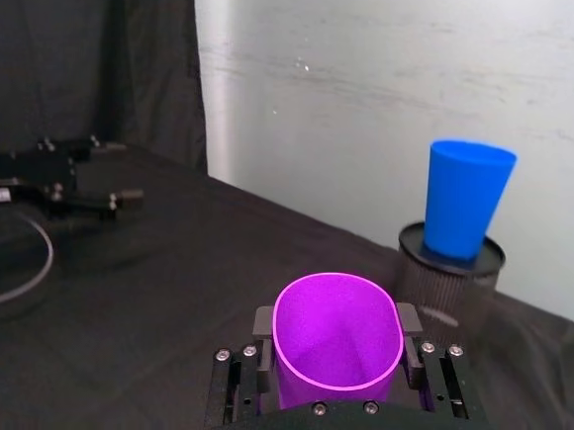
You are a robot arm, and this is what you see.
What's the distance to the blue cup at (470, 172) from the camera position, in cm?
roughly 26.9 centimetres

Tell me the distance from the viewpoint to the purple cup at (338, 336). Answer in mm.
roughly 172 millimetres

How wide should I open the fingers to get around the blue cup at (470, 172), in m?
roughly 0.049 metres

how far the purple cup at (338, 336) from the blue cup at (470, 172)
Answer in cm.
roughly 15.9 centimetres

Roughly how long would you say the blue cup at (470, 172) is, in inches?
roughly 3.8 inches

